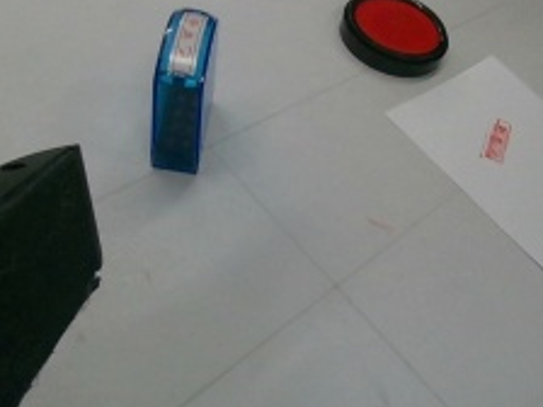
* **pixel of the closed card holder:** not found
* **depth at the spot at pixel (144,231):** 22.5 cm
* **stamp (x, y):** (180,90)
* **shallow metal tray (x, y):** not visible
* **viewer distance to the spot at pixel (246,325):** 20.8 cm
